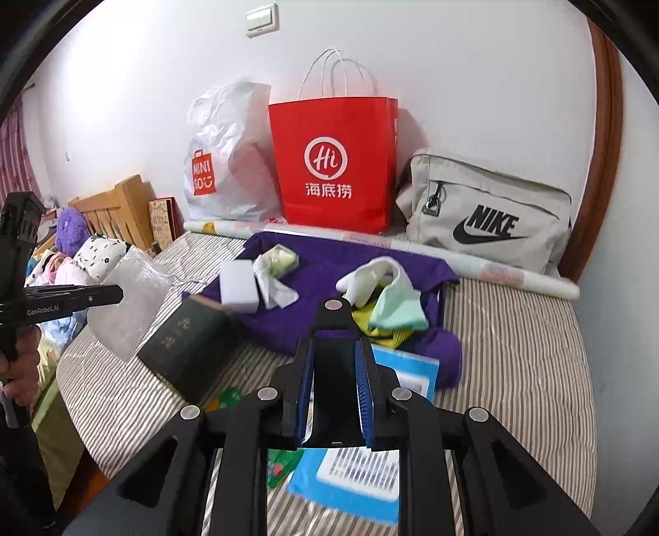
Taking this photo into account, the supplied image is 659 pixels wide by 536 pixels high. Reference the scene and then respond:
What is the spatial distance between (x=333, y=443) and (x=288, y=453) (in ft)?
0.514

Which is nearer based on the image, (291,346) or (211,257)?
(291,346)

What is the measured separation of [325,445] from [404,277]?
241 mm

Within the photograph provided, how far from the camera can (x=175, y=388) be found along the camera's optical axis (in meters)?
0.214

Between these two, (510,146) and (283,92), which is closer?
(510,146)

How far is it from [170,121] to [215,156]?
0.419m

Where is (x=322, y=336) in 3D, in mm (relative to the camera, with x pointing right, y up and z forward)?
(-6, -26, 116)

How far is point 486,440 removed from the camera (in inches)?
1.99

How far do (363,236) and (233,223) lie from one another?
0.941ft

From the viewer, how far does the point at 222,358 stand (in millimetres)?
283

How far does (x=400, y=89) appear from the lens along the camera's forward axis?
396 mm

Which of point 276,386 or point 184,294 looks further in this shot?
point 184,294

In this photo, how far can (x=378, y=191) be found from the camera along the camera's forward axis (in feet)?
1.460

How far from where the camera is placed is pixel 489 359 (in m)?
0.277

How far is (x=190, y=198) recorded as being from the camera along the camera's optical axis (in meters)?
0.533

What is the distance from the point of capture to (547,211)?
12.61 inches

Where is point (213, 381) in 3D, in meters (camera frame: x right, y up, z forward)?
(-0.150, -0.125, 0.272)
